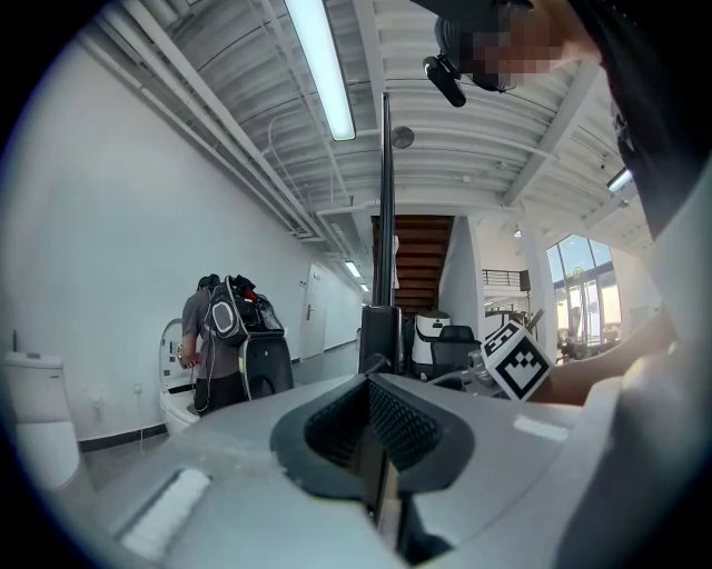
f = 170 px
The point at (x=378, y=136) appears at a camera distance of 1.33 meters.
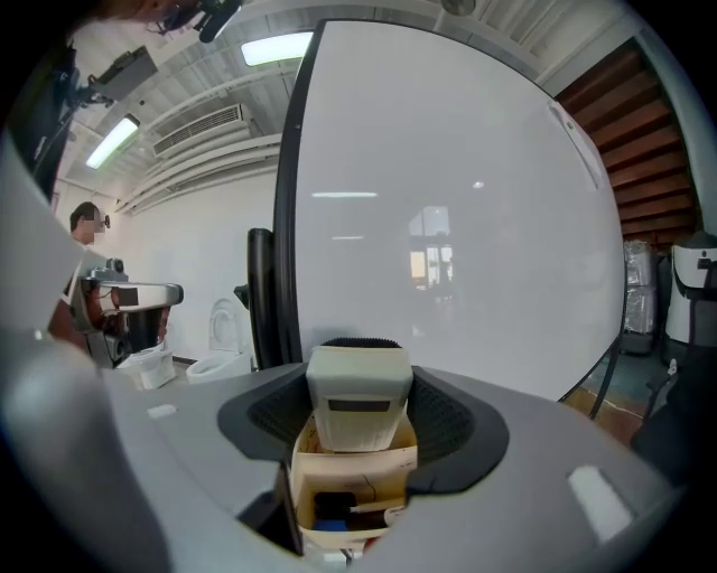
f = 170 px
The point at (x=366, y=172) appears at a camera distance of 0.14 meters.
